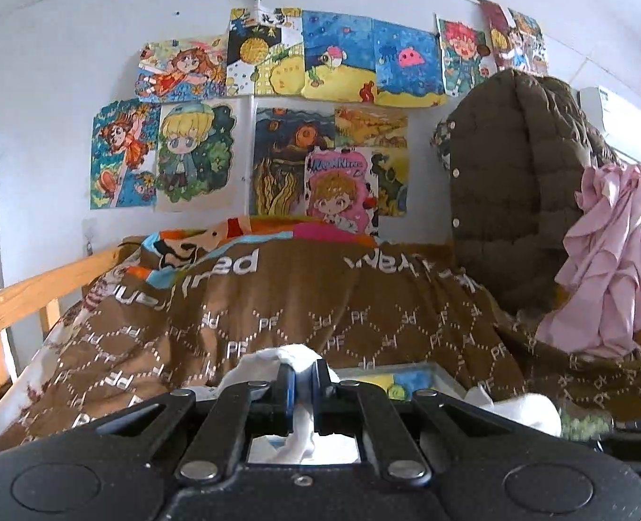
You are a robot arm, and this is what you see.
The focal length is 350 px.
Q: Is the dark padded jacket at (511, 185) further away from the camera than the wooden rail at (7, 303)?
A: yes
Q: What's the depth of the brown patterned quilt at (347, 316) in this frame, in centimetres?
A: approx. 64.1 centimeters
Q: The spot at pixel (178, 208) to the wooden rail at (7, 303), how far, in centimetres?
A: approx. 72.9 centimeters
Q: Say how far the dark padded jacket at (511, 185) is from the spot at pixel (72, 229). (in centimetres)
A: approx. 136.6 centimeters
